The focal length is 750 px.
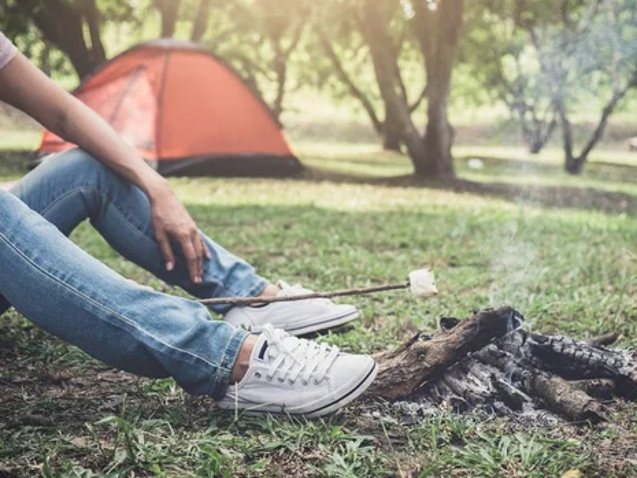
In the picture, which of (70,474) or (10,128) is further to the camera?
(10,128)

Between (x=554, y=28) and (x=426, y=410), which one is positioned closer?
(x=426, y=410)

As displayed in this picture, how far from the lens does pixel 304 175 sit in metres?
10.8

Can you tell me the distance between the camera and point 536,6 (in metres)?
15.7

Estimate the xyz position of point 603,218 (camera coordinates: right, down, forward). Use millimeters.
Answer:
(2666, -192, 6917)

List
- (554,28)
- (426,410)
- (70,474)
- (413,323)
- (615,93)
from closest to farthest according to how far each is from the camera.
1. (70,474)
2. (426,410)
3. (413,323)
4. (615,93)
5. (554,28)

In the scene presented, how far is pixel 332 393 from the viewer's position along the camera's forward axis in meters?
2.04

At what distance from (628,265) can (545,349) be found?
7.77 feet

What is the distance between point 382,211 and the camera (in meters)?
7.02

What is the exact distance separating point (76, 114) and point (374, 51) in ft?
26.9

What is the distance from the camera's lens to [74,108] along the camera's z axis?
2.43 m

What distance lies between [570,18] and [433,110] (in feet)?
27.3

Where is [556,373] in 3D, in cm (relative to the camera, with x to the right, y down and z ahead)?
(76, 43, 238)

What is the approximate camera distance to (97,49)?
13.2 m

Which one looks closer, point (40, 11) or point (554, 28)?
point (40, 11)

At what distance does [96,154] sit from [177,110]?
25.3 feet

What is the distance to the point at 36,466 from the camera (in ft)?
5.90

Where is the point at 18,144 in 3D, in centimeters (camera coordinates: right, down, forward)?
(-574, -181, 1465)

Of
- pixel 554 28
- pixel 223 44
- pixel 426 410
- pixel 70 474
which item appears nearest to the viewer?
pixel 70 474

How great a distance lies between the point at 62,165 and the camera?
2532 mm

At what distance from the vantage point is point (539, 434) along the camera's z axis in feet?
6.64

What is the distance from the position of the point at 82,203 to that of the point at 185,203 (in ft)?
15.7

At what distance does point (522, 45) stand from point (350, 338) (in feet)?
53.8
